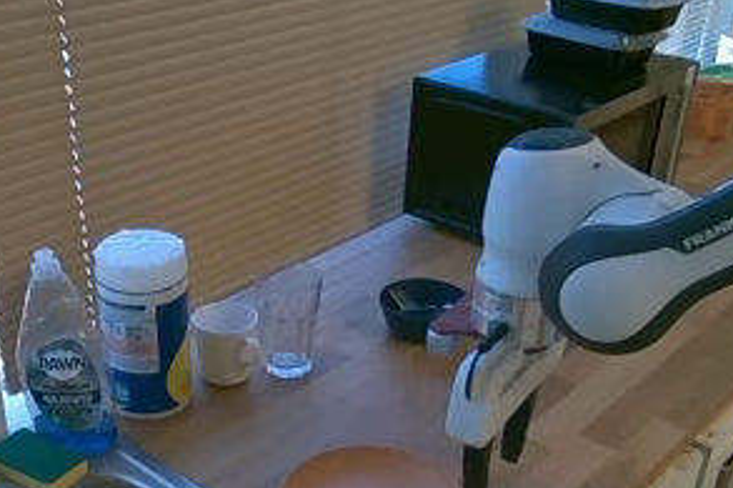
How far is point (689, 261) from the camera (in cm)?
69.2
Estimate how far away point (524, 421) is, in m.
0.99
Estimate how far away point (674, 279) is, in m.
0.70
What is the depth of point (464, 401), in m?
0.86
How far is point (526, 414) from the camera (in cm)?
98.7
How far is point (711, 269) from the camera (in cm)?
68.8
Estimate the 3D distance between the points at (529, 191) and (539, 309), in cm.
10.5
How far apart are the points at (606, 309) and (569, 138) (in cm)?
16.1
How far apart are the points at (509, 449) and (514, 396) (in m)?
0.13
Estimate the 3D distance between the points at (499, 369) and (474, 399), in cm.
3.3
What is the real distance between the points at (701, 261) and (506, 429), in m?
0.35
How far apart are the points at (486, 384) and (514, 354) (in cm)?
4.7
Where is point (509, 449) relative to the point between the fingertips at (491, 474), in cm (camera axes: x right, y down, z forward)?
2.4, -2.2, 2.4
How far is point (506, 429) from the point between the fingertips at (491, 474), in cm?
5.0
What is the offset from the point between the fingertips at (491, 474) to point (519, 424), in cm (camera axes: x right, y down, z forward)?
2.9, -4.9, 0.5
